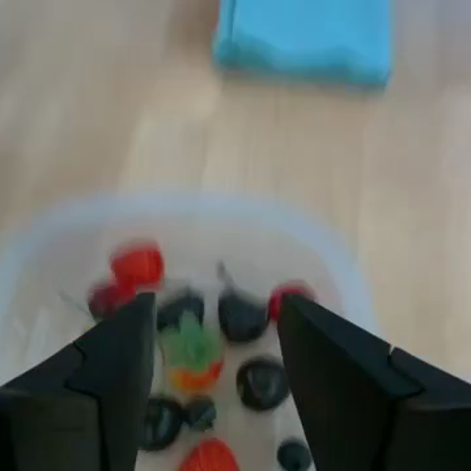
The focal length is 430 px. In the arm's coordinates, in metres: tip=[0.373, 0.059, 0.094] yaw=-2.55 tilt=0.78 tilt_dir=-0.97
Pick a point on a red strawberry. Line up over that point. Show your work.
Red strawberry: at (217, 453)
Where the gripper would land: (209, 359)
Offset right in the picture: about 0.003 m
Offset up in the picture: about -0.036 m
Picture right, in the arm's axes = (cos(yaw), sin(yaw)) = (cos(-2.55), sin(-2.55)) = (-0.830, -0.558)
Picture up, in the arm's axes = (-sin(yaw), cos(yaw)) = (0.558, -0.830)
Move = offset right * picture right + offset up * picture up = 0.003 * (-0.830, -0.558) + (-0.036) * (0.558, -0.830) = (-0.023, 0.028) m
Target = tip + move = (0.373, 0.059) + (-0.023, 0.028) = (0.350, 0.087) m
Length of the move = sqrt((-0.023)^2 + 0.028^2) = 0.036 m
Lined up before moving (within 0.02 m)? 0.036 >= 0.02, so no
